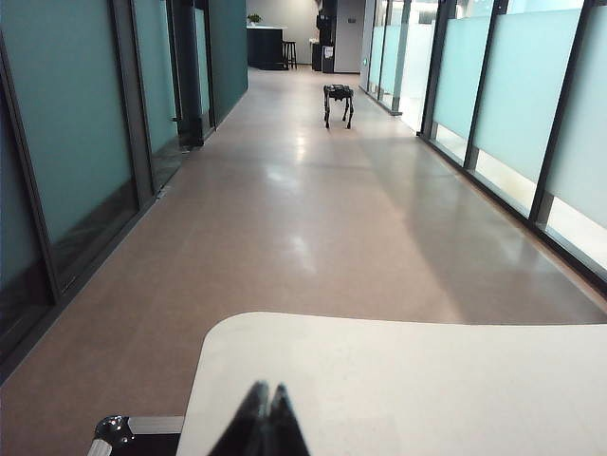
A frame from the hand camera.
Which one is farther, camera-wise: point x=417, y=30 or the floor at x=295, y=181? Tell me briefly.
Point x=417, y=30 is further away.
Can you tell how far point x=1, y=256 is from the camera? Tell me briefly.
Approximately 1.40 metres.
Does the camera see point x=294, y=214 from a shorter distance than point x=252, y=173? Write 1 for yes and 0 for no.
1
